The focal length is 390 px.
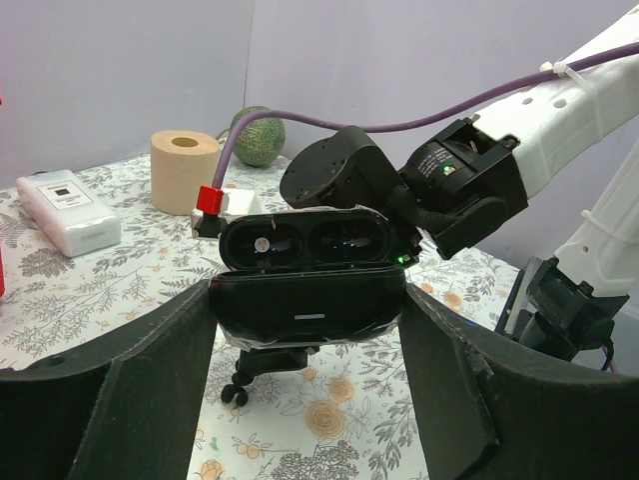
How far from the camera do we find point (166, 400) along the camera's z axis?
98mm

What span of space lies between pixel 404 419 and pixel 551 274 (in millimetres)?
231

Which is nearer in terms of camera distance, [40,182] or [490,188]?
[490,188]

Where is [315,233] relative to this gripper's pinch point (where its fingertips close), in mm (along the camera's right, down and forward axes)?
(3, -22, 0)

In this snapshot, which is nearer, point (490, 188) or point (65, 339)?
point (490, 188)

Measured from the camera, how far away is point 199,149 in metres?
0.60

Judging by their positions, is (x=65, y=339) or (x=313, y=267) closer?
(x=313, y=267)

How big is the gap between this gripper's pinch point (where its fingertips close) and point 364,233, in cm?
3.1

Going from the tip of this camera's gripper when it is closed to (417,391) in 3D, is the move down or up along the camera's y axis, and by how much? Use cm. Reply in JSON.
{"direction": "down", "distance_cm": 2.7}

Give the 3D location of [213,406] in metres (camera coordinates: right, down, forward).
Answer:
(-0.094, 0.156, 0.373)

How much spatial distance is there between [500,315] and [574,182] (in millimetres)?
279

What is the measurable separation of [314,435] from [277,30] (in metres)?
0.82

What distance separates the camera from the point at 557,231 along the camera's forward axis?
0.70m

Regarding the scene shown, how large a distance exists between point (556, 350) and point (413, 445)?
211 mm

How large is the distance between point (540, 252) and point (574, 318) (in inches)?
14.11

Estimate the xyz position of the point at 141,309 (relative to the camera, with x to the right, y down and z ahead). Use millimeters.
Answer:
(-199, 77, 456)

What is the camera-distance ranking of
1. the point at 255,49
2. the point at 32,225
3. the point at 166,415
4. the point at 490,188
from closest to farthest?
the point at 166,415 < the point at 490,188 < the point at 32,225 < the point at 255,49

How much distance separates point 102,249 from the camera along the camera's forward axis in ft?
1.74

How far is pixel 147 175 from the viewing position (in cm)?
72.1

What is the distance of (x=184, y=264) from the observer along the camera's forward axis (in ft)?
1.76

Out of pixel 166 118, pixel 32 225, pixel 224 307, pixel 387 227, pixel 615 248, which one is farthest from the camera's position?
pixel 166 118

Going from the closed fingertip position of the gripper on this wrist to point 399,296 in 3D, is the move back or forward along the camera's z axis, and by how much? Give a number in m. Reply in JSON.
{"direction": "back", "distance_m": 0.019}

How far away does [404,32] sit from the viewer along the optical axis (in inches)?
28.35

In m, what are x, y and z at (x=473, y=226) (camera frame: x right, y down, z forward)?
(0.112, -0.012, 0.270)

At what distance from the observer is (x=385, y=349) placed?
478mm

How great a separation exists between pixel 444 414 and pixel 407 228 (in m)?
0.21

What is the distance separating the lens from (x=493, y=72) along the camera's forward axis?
66.4 cm
